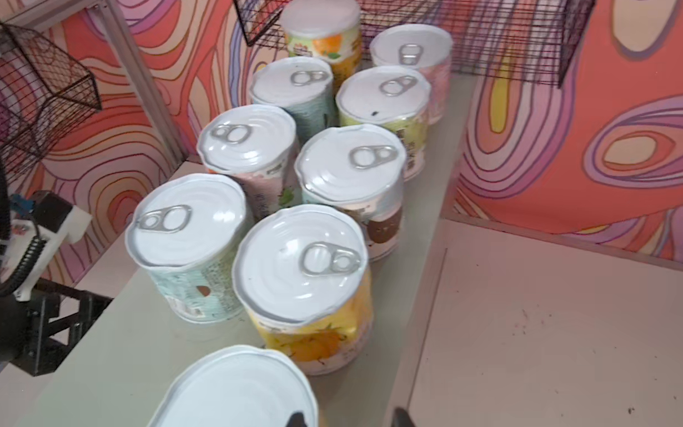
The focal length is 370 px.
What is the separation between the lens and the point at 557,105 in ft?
1.865

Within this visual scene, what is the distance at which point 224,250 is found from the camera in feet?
0.720

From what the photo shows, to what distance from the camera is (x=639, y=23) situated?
1.529 ft

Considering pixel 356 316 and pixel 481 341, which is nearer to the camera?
pixel 356 316

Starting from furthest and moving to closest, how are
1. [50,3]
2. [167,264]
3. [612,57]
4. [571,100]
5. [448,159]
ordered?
[50,3] > [571,100] > [612,57] > [448,159] > [167,264]

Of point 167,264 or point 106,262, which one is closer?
point 167,264

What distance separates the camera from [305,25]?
0.343 meters

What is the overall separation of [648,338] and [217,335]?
640 millimetres

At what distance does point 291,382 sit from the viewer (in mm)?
164

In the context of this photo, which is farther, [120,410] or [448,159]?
[448,159]

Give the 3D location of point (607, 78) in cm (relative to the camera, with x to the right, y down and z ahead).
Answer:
(36.9, -17.5, 51.9)

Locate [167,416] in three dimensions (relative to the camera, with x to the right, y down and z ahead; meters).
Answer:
(-0.076, 0.083, 0.161)

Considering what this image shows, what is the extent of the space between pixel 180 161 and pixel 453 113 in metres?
0.815

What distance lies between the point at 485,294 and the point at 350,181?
484 millimetres

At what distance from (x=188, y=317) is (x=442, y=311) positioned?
1.534 ft

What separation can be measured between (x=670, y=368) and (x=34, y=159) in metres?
0.981

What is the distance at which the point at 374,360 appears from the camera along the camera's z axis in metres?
0.229

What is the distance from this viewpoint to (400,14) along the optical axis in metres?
0.567

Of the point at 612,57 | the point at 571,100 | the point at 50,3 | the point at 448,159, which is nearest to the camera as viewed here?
the point at 448,159

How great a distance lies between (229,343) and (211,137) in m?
0.144

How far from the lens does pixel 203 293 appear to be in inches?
9.14

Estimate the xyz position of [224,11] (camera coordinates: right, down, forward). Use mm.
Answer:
(-212, -339, 674)

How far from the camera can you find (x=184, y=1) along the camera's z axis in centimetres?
69.0
